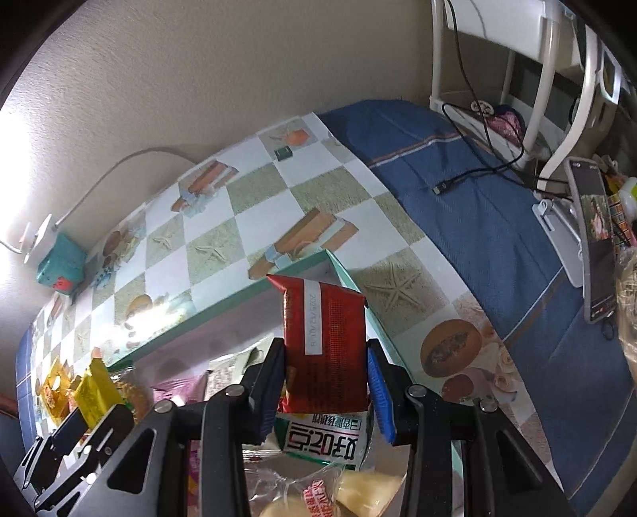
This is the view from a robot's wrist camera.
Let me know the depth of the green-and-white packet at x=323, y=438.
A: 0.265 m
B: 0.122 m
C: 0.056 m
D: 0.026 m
B

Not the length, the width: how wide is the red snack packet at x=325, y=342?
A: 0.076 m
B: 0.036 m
B

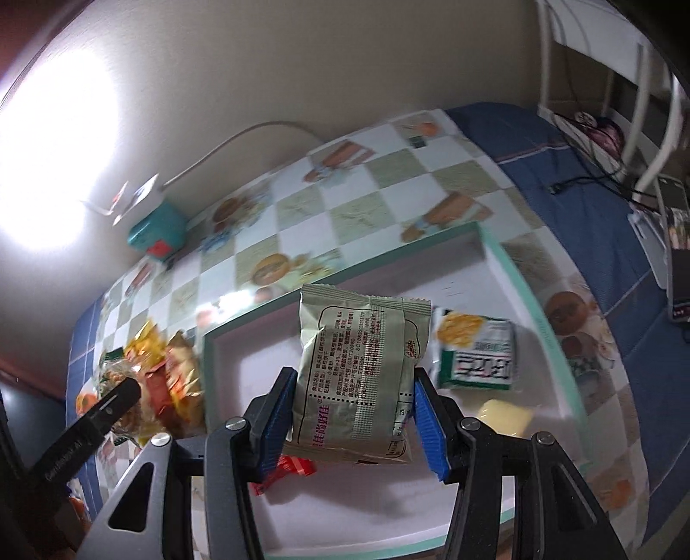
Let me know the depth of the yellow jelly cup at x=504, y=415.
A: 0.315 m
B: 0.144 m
B

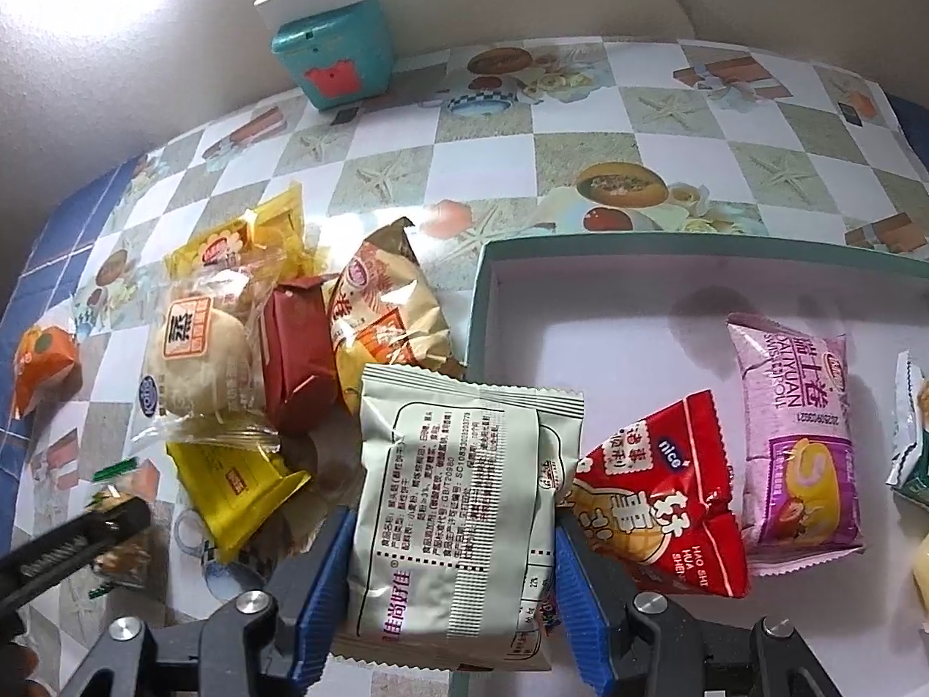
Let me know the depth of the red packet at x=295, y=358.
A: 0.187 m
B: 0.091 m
A

